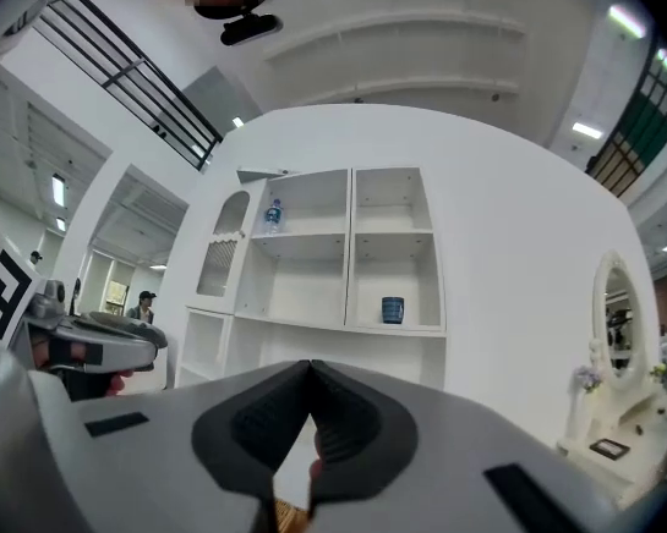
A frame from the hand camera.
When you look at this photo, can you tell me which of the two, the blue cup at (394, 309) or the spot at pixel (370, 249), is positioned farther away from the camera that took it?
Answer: The spot at pixel (370, 249).
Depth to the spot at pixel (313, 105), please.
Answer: 162.8 cm.
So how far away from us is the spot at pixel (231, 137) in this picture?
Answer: 196.5 cm.
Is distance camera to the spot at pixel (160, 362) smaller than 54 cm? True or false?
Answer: False.
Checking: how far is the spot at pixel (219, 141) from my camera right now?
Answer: 216.3 cm.
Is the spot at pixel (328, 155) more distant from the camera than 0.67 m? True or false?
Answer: True.
